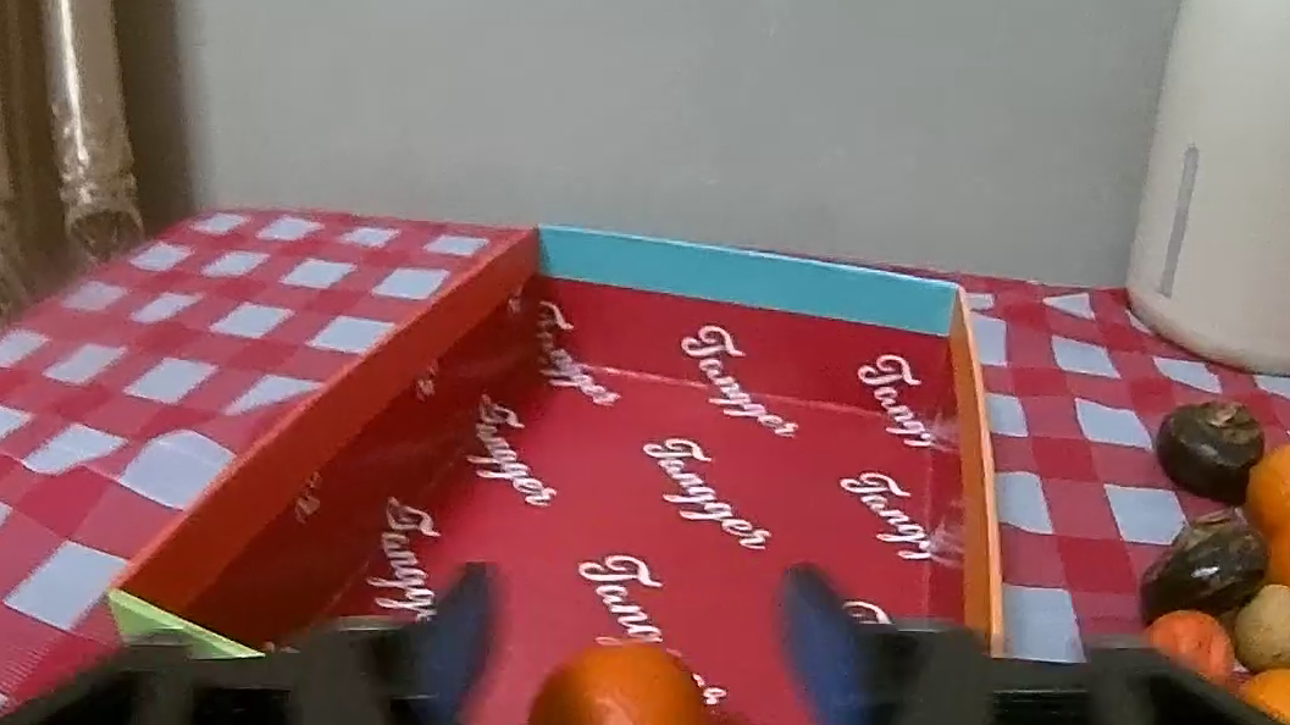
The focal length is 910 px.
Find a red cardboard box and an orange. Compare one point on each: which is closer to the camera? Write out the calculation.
Red cardboard box: pixel (350, 425), depth ≈ 23.9 cm
Orange: pixel (625, 712), depth ≈ 16.3 cm
Comparison: 16.3 < 23.9
Closer to the camera: orange
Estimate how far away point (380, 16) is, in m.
0.547
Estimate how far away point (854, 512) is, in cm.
28.7
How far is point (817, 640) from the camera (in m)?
0.111
